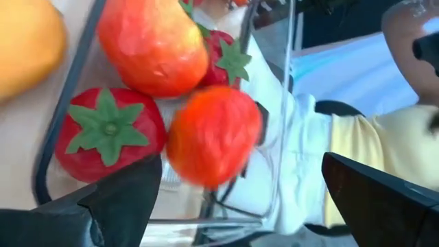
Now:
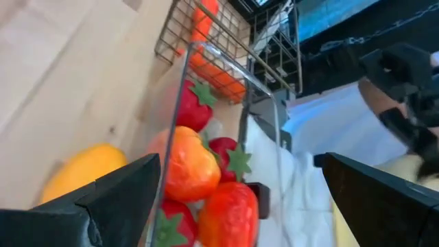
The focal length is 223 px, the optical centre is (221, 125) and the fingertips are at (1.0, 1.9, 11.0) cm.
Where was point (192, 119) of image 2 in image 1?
out of view
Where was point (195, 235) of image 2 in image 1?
[163, 140]
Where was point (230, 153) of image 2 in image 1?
[223, 46]
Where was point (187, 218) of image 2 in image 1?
[151, 113]
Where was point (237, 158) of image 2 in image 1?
[233, 60]
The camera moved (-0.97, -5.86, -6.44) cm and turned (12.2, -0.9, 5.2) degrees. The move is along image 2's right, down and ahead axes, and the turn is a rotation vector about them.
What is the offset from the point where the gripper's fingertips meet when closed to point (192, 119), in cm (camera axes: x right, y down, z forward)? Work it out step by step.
Same point in image 1: out of view, so can't triangulate
Depth ≈ 25.6 cm
Right of the camera = (x − centre x) × depth / focal length = (192 − 221) × 25.6 / 223 = -3.3 cm
Down from the camera = (y − centre y) × depth / focal length = (119 − 125) × 25.6 / 223 = -0.7 cm
Offset = (right, down, depth) − fingertips = (-3.3, -0.7, 25.6) − (1.0, 1.9, 11.0) = (-4.3, -2.6, 14.6) cm
Between the fingers? no
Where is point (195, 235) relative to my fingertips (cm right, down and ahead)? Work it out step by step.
Same point in image 1: (163, 140)
Lens distortion: small
Corrected for the turn = (163, 140) rotated by (-12.2, 0.9, -5.2) degrees = (168, 194)
Disparity in y = 194 − 235 = -41 px
Pixels from centre = 194 − 125 = 69 px
Depth = (focal length × move down − pixels from centre × move ahead) / disparity = (223 × (-5.86) − 69 × (-6.44)) / (-41) = (-1306.78 − (-444.36)) / (-41) = -862.42 / (-41) = 21.0 cm
Right of the camera = (x − centre x) × depth / focal length = (195 − 221) × 21.0 / 223 = -2.4 cm
Down from the camera = (y − centre y) × depth / focal length = (235 − 125) × 21.0 / 223 = 10.4 cm
Offset = (right, down, depth) − fingertips = (-2.4, 10.4, 21.0) − (1.0, 1.9, 11.0) = (-3.4, 8.5, 10.0) cm
Between the fingers? no
